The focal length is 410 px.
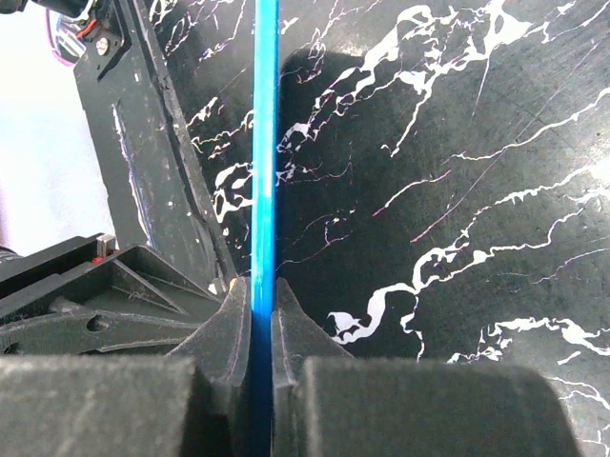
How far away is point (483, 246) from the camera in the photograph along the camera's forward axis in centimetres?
23.7

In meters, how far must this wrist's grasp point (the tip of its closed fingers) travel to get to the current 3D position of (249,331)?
0.05

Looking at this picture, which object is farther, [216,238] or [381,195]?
[216,238]

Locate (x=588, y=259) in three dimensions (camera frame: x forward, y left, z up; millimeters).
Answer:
(211, -136, -15)

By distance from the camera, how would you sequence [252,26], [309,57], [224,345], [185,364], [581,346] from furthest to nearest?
1. [252,26]
2. [309,57]
3. [581,346]
4. [224,345]
5. [185,364]

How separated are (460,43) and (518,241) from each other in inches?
4.57

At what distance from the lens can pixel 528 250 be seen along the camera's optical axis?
22.5 cm

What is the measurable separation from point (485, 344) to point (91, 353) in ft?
0.66

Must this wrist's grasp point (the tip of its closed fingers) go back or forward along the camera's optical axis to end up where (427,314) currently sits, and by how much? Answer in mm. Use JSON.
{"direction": "forward", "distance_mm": 106}

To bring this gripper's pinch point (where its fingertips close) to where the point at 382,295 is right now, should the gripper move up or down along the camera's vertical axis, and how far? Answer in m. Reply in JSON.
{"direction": "down", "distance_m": 0.024}

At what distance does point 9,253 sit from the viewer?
7.66 inches

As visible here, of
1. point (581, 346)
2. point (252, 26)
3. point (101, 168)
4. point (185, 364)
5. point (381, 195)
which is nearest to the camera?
point (185, 364)

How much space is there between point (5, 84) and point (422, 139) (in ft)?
2.28

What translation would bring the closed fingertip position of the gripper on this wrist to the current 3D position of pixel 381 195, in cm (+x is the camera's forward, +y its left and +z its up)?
(12.2, -7.0, 4.0)

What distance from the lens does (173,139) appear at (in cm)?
38.8

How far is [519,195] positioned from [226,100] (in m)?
0.23

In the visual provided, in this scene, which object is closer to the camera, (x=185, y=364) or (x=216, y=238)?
(x=185, y=364)

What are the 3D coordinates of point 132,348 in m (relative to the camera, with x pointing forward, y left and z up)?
(0.183, 0.080, -0.056)

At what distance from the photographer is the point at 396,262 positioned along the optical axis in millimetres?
265

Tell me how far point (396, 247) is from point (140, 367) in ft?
0.79

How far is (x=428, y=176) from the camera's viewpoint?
0.25 metres

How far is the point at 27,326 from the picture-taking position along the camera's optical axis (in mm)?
142

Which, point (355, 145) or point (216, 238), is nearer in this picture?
point (355, 145)

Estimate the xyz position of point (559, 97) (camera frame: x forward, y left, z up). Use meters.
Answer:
(0.218, -0.127, 0.066)

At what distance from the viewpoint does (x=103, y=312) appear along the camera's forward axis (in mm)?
167

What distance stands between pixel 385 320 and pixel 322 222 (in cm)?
7.8

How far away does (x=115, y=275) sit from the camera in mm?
201
